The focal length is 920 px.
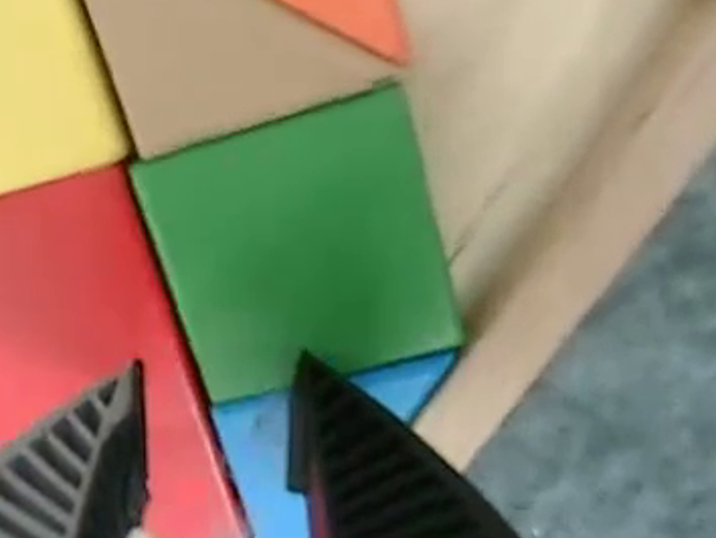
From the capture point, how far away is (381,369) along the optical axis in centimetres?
12.3

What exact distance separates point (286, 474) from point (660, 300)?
0.174ft

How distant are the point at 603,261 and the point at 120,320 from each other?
2.42 inches

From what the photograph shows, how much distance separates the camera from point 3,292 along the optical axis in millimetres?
113

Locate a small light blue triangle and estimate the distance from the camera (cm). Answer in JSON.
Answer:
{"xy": [261, 464], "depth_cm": 12.7}

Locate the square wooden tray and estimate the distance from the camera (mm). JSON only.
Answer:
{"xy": [696, 94], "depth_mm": 113}

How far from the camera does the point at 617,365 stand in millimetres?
127

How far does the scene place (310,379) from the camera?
4.61 inches

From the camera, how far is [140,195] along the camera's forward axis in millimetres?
109

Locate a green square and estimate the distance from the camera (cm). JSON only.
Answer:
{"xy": [294, 239], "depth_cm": 11.4}

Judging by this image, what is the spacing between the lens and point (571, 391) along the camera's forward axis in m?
0.129

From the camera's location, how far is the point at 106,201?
0.109m

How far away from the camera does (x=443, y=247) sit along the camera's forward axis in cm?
11.8

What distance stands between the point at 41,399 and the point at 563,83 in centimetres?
7.7

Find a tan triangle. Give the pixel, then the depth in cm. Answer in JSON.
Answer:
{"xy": [191, 43], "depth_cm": 10.3}

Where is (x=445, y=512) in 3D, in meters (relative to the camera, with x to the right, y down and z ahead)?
(0.009, 0.025, 0.097)

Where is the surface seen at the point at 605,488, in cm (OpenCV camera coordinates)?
(3.4, 3.1, 13.6)

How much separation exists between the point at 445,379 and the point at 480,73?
4.0cm
